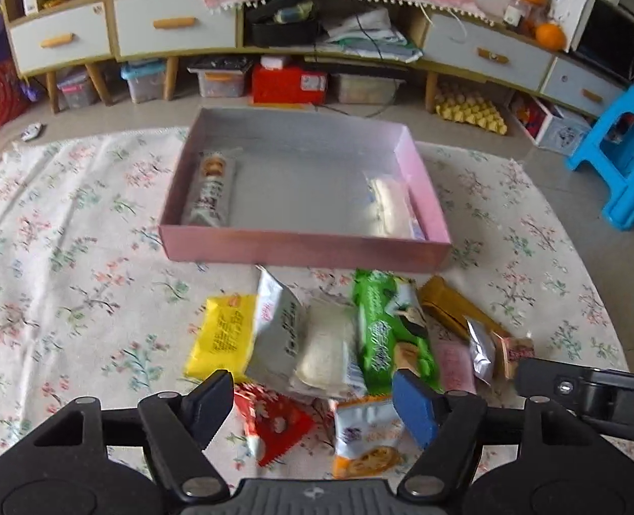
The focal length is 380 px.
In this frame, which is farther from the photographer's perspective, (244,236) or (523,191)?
(523,191)

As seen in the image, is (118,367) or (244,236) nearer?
(118,367)

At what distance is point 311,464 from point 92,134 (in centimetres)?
111.1

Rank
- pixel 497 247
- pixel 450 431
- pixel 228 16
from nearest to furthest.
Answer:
pixel 450 431 < pixel 497 247 < pixel 228 16

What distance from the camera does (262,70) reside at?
1003mm

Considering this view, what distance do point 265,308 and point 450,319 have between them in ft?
0.526

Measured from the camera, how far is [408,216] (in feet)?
1.173

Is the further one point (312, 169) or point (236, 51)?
point (236, 51)

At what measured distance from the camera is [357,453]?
20.3 cm

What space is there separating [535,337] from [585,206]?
1.030 metres

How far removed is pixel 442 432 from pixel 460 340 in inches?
9.40

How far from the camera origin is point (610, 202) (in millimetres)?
989

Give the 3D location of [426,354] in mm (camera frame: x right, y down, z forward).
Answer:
(74, 64, 239)

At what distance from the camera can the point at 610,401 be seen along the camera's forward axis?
0.296ft

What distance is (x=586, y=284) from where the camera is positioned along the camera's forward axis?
0.358m

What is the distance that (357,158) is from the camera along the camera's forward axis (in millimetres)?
435

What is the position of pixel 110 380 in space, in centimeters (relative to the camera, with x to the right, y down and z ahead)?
(-15.2, 8.8, 23.7)

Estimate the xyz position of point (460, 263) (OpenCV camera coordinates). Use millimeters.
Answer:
(142, 4, 355)

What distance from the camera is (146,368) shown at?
0.814 feet

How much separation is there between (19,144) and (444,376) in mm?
1312

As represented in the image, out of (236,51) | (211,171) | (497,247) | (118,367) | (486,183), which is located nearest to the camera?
(118,367)

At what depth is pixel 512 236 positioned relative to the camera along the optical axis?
0.393m

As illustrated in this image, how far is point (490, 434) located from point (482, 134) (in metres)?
1.286
